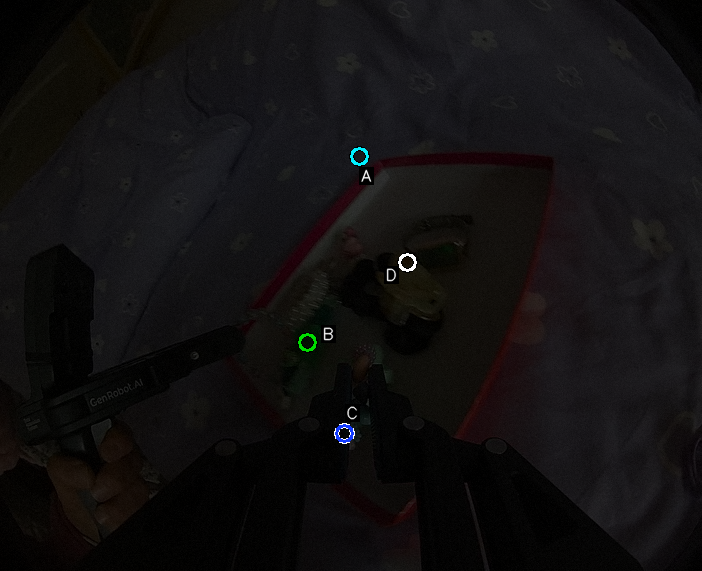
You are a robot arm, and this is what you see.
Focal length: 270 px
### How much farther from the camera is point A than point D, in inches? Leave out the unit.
8

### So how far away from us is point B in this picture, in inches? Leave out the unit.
8

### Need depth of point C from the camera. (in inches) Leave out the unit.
3

